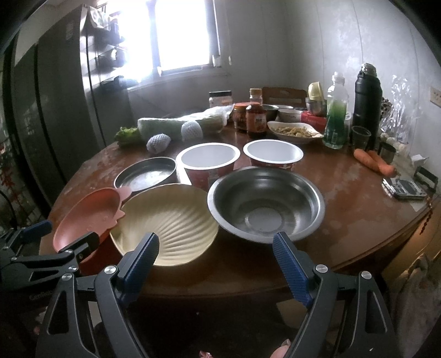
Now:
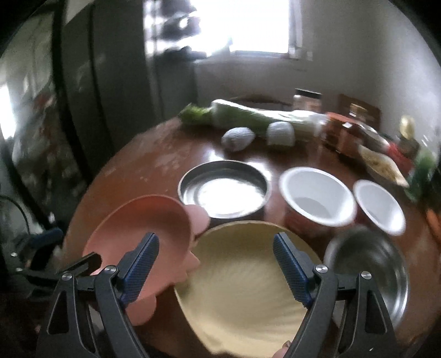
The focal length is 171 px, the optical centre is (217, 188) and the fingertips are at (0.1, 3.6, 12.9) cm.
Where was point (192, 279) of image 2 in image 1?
[123, 227]
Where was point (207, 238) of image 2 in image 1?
[131, 201]
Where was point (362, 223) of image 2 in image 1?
[254, 165]
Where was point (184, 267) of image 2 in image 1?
[114, 218]
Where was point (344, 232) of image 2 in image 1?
[230, 172]
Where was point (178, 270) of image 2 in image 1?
[111, 222]
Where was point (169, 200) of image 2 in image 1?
[106, 190]
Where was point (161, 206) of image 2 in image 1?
[103, 195]
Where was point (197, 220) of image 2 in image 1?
[123, 193]
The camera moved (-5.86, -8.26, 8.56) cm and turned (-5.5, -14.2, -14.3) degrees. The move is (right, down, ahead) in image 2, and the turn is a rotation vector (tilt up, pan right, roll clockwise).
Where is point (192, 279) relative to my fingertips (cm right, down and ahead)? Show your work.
In image 1: (123, 227)
Lens distortion: too large to triangulate
Estimated depth ≈ 15.1 cm
Right of the camera ≈ -2.5 cm
Down from the camera ≈ 9.1 cm
Offset = (right, down, depth) − fingertips = (-2.5, 9.1, 15.1) − (0.1, 3.6, 12.9) = (-2.6, 5.5, 2.2) cm
Would closing now pinch that exact spot? no
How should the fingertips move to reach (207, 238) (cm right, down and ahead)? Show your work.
In image 1: (131, 201)
Lens distortion: small
With the camera's turn undone = (131, 201) rotated by (5.5, 14.2, 14.3) degrees = (180, 169)
Shift in y = 169 − 238 = -69 px
Pixels from centre = 169 − 188 = -19 px
Depth = (focal length × move down − pixels from centre × move ahead) ÷ shift = (171 × (-8.26) − (-19) × 8.56) ÷ (-69) = (-1412.46 − (-162.64)) ÷ (-69) = -1249.82 ÷ (-69) = 18.1 cm
Right of the camera ≈ -1.1 cm
Down from the camera ≈ 5.5 cm
Offset = (right, down, depth) − fingertips = (-1.1, 5.5, 18.1) − (0.1, 3.6, 12.9) = (-1.2, 1.9, 5.2) cm
Would closing now pinch that exact spot? no
